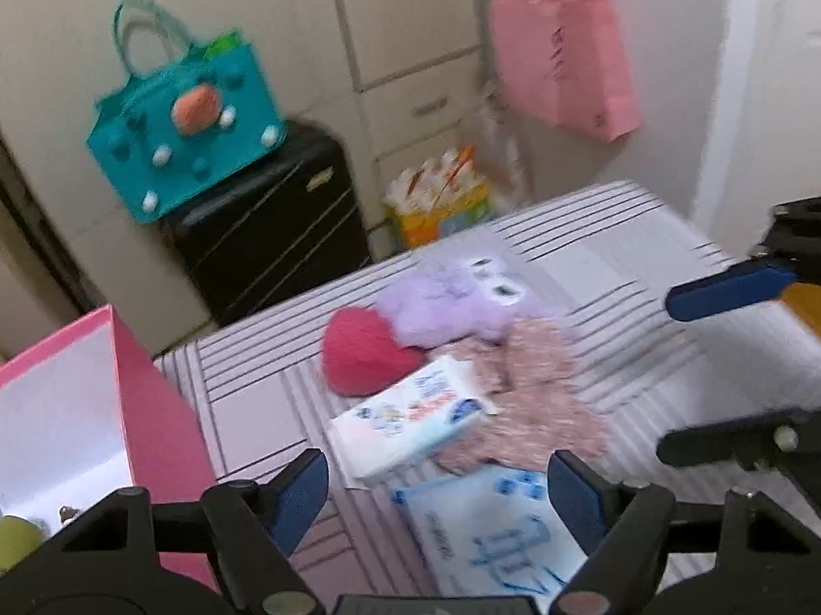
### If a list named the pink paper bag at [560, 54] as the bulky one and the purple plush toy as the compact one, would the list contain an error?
No

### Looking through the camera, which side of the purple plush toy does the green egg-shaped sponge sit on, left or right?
Left

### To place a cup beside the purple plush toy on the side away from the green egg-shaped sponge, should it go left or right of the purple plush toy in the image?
Right

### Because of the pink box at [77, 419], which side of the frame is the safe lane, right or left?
Right

